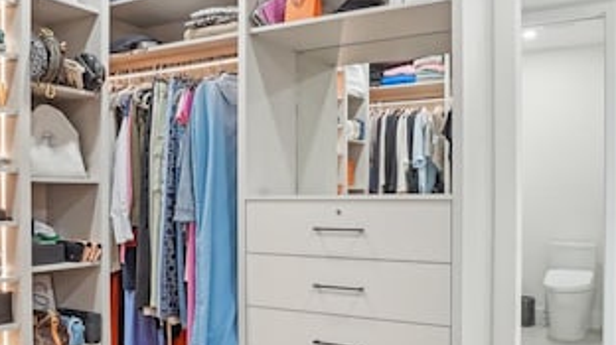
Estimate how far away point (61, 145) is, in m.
2.602
